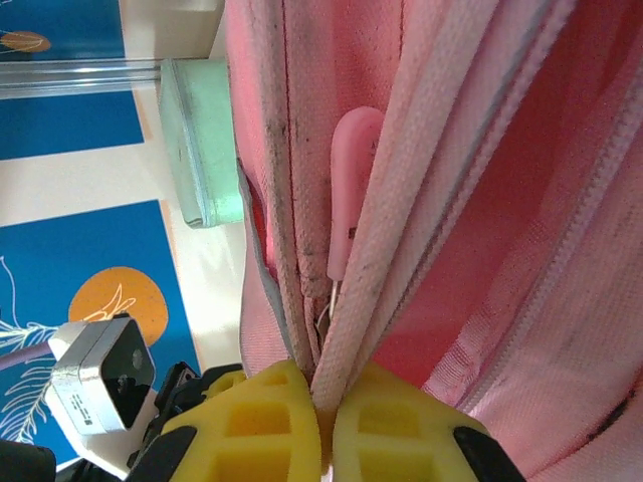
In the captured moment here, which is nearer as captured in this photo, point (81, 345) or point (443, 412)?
point (443, 412)

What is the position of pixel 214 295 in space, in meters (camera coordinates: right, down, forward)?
(-0.205, 0.107, 0.770)

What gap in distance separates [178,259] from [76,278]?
171mm

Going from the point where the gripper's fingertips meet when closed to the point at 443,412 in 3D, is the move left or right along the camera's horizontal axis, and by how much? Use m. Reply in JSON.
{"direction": "right", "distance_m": 0.020}

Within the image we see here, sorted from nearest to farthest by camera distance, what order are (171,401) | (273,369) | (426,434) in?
(426,434) < (273,369) < (171,401)

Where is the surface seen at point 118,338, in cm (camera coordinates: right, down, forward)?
(-9.7, 4.7, 18.8)

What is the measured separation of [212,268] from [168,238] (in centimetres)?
10.0

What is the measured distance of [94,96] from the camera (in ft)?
2.299

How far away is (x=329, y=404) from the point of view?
0.070 m

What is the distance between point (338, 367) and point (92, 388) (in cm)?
15.1

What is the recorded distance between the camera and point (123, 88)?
0.716m

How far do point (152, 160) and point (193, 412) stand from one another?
75.1 cm

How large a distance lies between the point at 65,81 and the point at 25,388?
51.6 centimetres

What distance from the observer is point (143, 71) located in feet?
2.344

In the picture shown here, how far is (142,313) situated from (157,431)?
56.2 cm

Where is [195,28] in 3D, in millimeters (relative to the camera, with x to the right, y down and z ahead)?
(-202, -346, 637)

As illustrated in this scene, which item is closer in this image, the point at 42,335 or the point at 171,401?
the point at 171,401

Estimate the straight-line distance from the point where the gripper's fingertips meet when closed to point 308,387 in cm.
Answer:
1.7

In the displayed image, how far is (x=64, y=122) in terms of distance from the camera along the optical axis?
2.234 feet

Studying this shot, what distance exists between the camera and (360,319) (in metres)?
0.064

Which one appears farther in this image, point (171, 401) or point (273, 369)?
point (171, 401)

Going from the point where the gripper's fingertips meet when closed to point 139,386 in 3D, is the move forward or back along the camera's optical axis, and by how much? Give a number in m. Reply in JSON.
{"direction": "forward", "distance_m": 0.110}

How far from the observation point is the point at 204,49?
0.710m

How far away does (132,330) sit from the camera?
204mm

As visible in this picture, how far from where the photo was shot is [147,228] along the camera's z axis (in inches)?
28.70

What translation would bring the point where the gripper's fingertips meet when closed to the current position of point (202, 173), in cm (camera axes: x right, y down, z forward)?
(-15.2, -12.1, 41.4)

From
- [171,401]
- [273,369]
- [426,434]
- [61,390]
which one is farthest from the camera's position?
[171,401]
